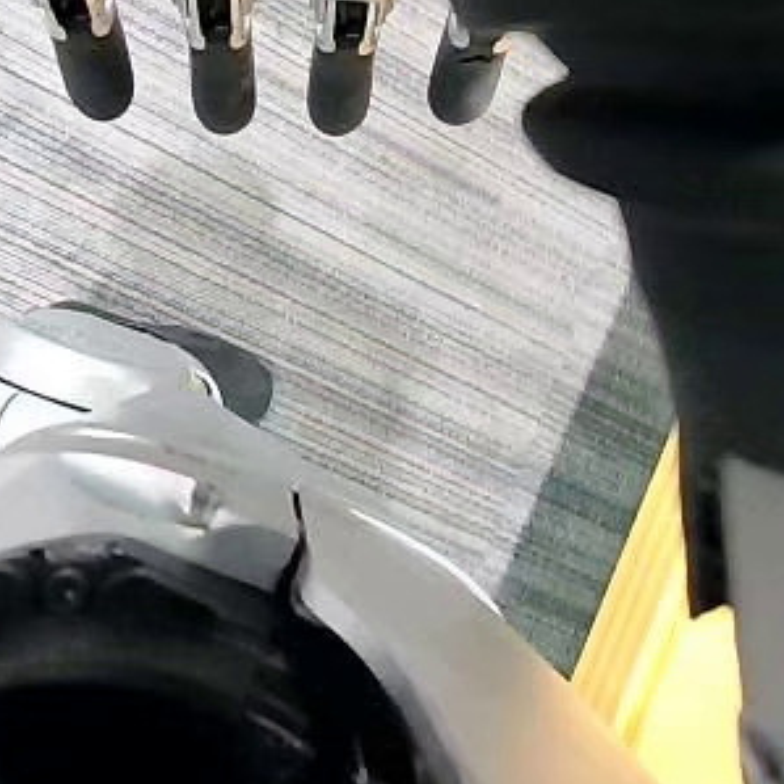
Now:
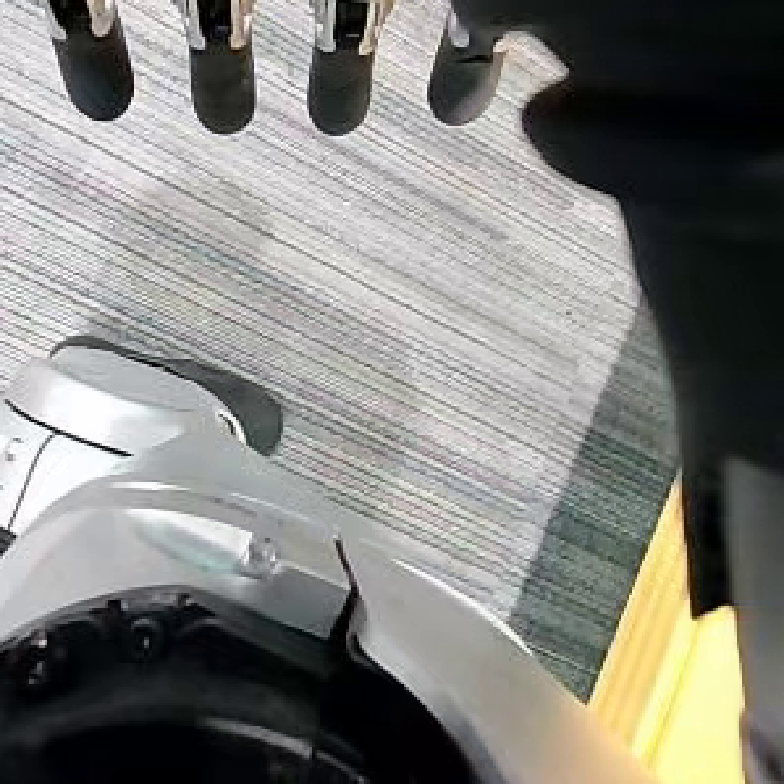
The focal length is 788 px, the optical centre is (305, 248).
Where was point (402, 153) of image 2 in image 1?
[397, 120]
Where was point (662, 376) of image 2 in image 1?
[655, 344]
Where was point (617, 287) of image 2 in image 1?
[613, 251]
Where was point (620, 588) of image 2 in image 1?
[611, 553]
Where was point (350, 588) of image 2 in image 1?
[298, 539]
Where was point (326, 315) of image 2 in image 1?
[316, 281]
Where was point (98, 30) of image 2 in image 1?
on the gripper
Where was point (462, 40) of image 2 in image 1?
on the gripper
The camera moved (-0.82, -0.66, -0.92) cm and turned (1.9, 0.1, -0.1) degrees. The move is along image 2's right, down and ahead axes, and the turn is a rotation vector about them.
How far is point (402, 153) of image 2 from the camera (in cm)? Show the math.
Same point in image 1: (397, 120)
Lens distortion: small
Corrected for the turn = (397, 120) rotated by (-1.9, -0.1, 0.1) degrees = (395, 147)
Parallax in x = 395 - 402 = -7 px, too small to triangulate
Depth by eye: about 64.0 cm
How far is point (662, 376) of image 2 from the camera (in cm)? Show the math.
Same point in image 1: (655, 344)
Lens distortion: small
Corrected for the turn = (655, 344) rotated by (-1.9, -0.1, 0.1) degrees = (655, 371)
Parallax in x = 655 - 662 = -7 px, too small to triangulate
Depth by eye: about 69.2 cm
